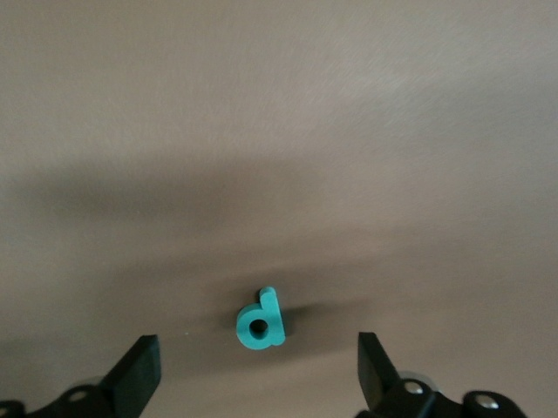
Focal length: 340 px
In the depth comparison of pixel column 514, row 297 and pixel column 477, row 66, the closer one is pixel column 477, row 66.
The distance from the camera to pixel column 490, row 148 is 17.4 cm.
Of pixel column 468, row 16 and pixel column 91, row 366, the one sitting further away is pixel column 91, row 366.
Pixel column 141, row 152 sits 16.2 cm from the camera.
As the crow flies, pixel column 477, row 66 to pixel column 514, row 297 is 13.0 cm.
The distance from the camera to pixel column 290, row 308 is 18.5 cm.
